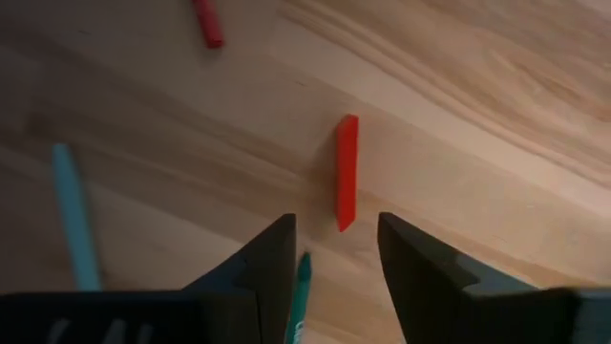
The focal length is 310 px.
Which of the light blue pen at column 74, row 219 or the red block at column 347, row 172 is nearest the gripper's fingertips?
The red block

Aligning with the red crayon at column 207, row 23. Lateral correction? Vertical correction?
Left by 5.4 centimeters / up by 6.9 centimeters

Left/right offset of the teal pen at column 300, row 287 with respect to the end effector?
Left by 1.6 centimeters

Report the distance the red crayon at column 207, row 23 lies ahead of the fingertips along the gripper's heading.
4.8 centimeters

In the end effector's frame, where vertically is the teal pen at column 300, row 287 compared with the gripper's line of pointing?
Down by 5.5 centimeters

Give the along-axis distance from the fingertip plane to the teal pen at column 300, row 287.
3.2 centimeters

